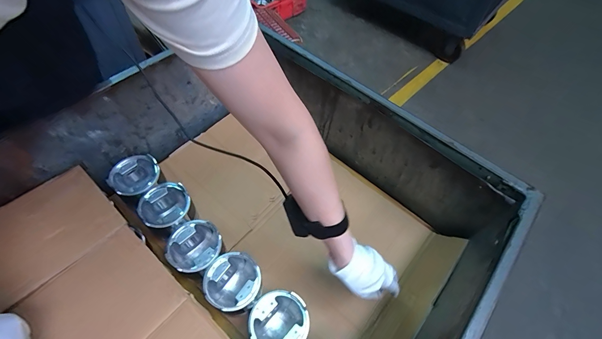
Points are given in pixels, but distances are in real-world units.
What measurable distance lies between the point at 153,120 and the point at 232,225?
30.8 centimetres

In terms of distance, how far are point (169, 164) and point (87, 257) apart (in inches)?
11.76

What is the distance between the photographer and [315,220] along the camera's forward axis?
431mm

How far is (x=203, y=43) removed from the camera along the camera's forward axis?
0.231 m

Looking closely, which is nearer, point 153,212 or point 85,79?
point 85,79

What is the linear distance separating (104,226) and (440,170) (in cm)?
64.2

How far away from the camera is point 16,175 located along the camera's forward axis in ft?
1.782

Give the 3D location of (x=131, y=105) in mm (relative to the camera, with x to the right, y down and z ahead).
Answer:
(-361, -137, 642)

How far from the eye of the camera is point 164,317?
0.482m

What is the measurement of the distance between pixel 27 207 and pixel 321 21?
1926 millimetres

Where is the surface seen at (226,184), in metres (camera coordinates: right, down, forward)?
(-0.184, 0.037, 0.747)

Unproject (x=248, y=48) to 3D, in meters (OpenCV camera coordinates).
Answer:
(-0.046, -0.104, 0.260)

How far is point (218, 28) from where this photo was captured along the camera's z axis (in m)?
0.227

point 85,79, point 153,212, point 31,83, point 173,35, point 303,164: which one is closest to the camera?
point 173,35

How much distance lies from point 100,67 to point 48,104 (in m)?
0.109

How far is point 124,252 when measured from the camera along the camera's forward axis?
0.527m

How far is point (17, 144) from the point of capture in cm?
51.6

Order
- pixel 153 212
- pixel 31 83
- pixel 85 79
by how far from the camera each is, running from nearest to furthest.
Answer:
pixel 31 83 < pixel 85 79 < pixel 153 212

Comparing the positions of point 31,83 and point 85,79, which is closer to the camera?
point 31,83

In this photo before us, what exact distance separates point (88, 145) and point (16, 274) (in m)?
0.259

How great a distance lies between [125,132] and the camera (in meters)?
0.674

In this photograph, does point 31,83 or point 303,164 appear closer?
point 303,164

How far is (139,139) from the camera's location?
71.8 centimetres
